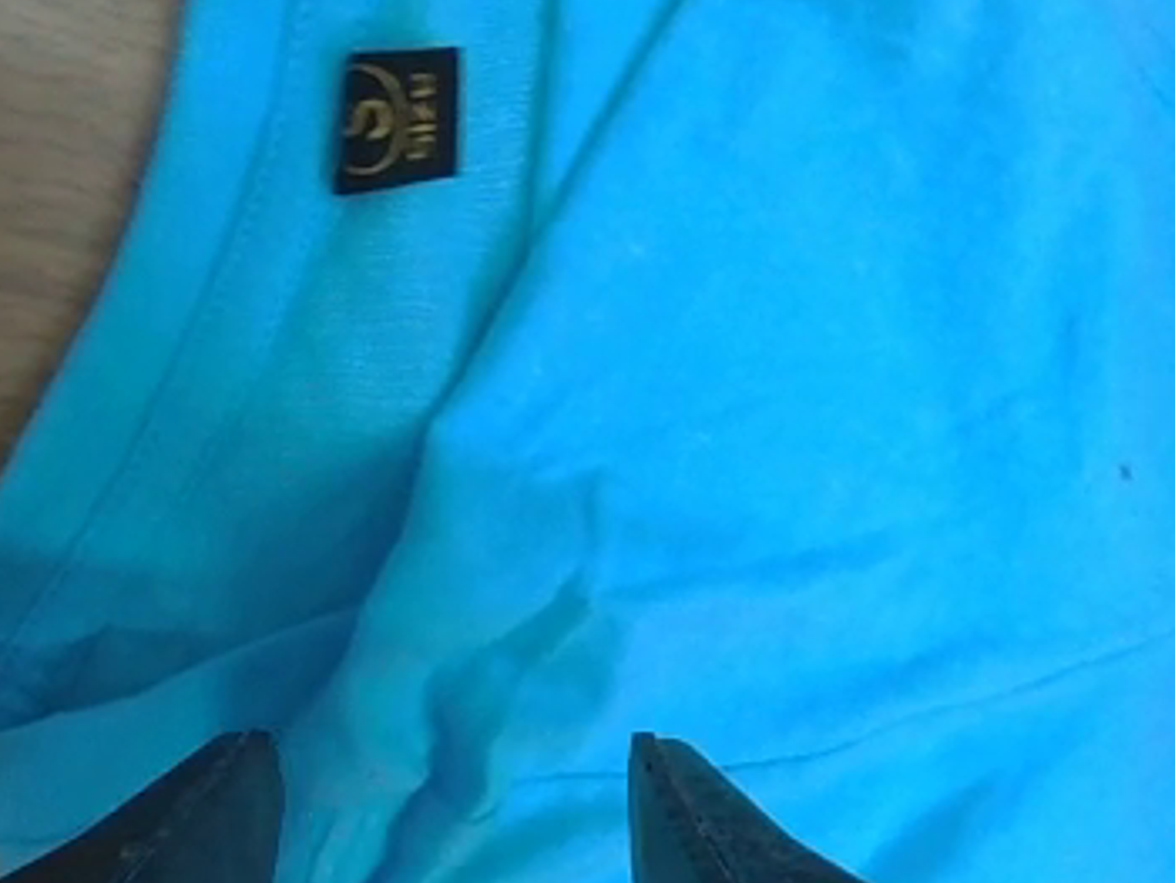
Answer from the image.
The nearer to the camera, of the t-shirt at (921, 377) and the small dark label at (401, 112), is the small dark label.
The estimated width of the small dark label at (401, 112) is 1.5cm.
